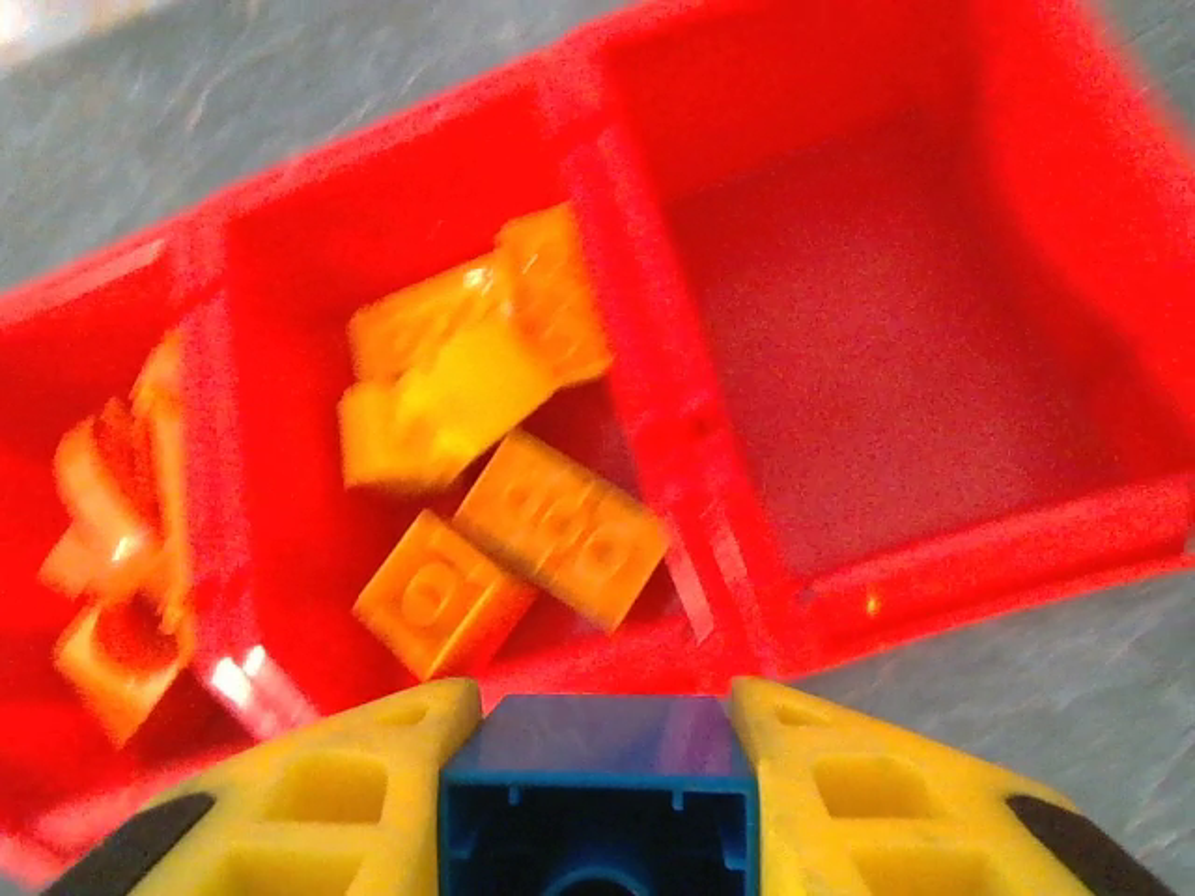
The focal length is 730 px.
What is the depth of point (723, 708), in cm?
9.0
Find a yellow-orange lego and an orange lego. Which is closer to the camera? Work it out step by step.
Yellow-orange lego: at (574, 532), depth ~ 21.9 cm
Orange lego: at (542, 260), depth ~ 24.7 cm
Comparison: 21.9 < 24.7
Closer: yellow-orange lego
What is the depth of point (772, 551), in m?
0.17
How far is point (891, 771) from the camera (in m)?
0.07
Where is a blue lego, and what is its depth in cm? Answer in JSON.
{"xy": [529, 775], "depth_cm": 6.9}
